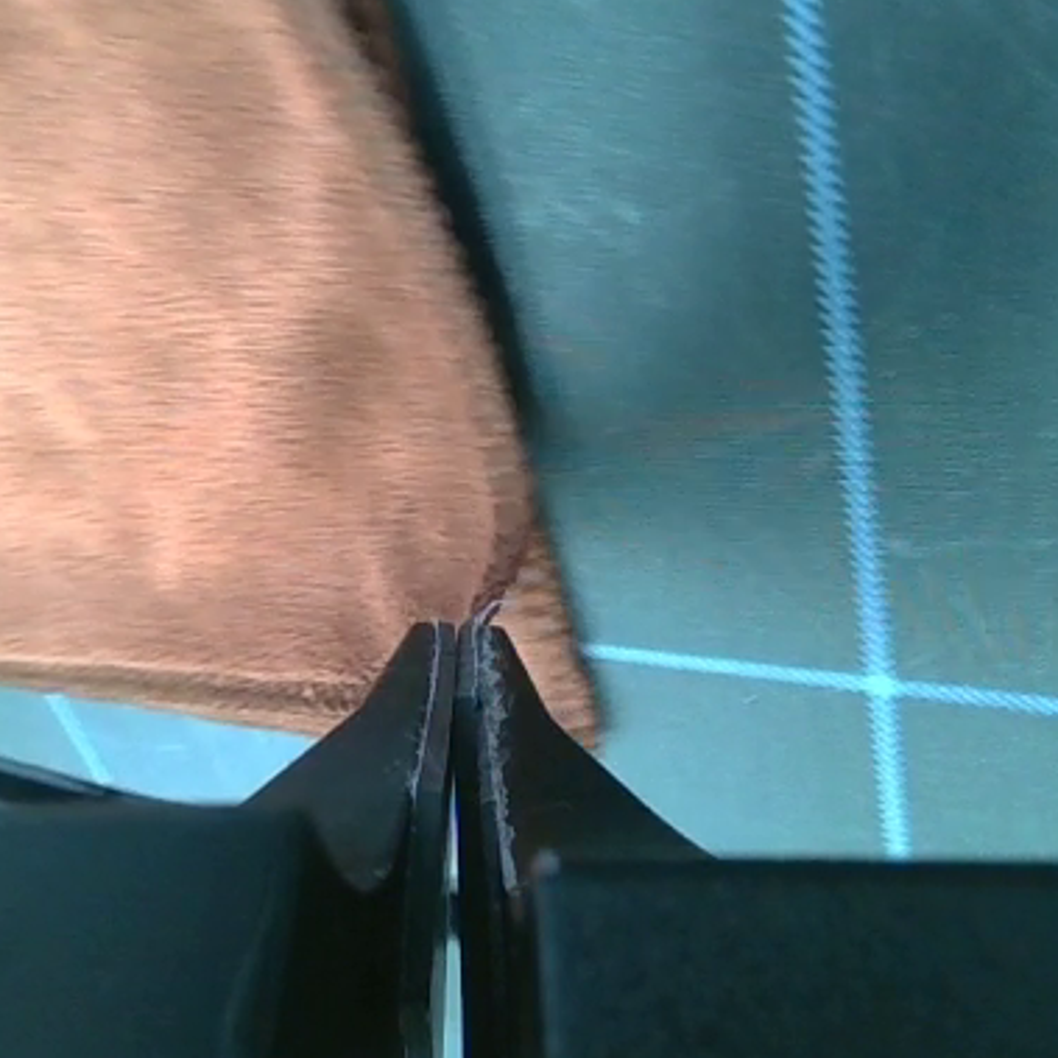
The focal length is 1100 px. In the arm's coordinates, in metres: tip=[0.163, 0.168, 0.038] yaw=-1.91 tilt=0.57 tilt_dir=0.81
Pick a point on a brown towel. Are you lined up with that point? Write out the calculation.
Brown towel: at (34, 330)
Going straight down, the gripper lands at: (538, 549)
Gap right in the picture ≈ -0.096 m
Gap up in the picture ≈ 0.014 m
Picture right, in the arm's axes = (cos(yaw), sin(yaw)) = (cos(-1.91), sin(-1.91)) = (-0.333, -0.943)
Picture up, in the arm's axes = (-sin(yaw), cos(yaw)) = (0.943, -0.333)
Move = gap right × picture right + gap up × picture up = -0.096 × (-0.333, -0.943) + 0.014 × (0.943, -0.333) = (0.045, 0.086) m
Goal = tip + move = (0.163, 0.168) + (0.045, 0.086) = (0.208, 0.254) m
Distance to move = √(0.045² + 0.086²) = 0.097 m
Lined up (within 0.02 m)? 0.097 ≥ 0.02, so no
